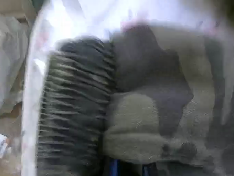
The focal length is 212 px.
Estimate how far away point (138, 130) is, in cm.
11.6
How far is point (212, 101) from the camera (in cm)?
12.5
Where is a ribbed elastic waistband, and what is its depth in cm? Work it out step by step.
Pixel: (74, 110)
Edges: (37, 122), (103, 135)
Apparent span = sqrt((103 - 37)^2 + (135 - 122)^2) = 67 px
Physical span: about 3.8 cm
Depth = focal length * physical span / apparent span = 212 * 3.8 / 67 = 12.0 cm
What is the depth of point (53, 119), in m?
0.112
